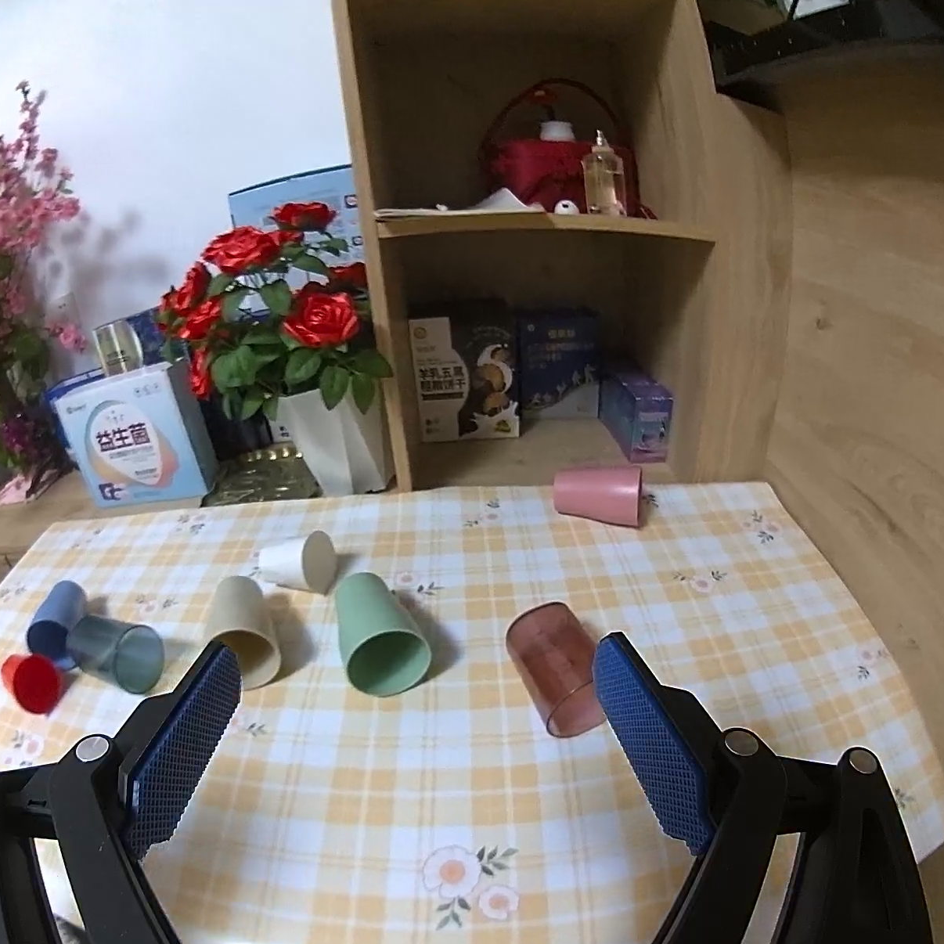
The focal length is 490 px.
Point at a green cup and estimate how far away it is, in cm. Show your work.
Pixel: (387, 655)
Edges: (346, 577), (403, 691)
Span in pixels = √((403 - 346)² + (691 - 577)²) = 127 px
Actual span ≈ 11.6 cm
Distance from the camera = focal length · actual span / span in pixels = 490 · 11.6 / 127 = 44.8 cm
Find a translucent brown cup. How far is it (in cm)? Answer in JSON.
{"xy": [548, 644], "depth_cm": 34.5}
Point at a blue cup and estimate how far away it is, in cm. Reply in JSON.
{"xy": [61, 609], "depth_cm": 43.7}
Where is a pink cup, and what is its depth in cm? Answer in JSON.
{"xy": [605, 492], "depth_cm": 52.8}
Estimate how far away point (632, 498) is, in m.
0.51
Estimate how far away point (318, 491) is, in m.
0.74
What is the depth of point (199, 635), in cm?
47.2
